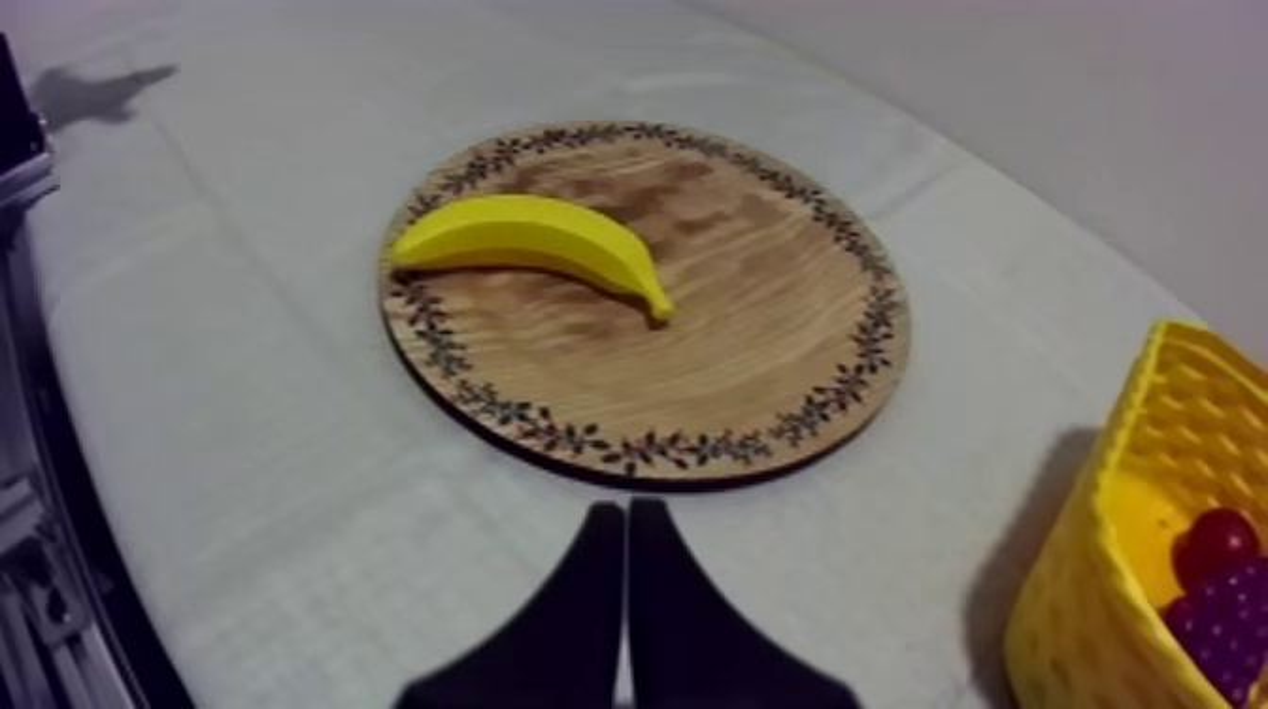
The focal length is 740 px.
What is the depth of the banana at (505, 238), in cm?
39.3
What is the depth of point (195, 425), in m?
0.30
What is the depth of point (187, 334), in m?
0.33
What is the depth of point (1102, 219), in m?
0.54
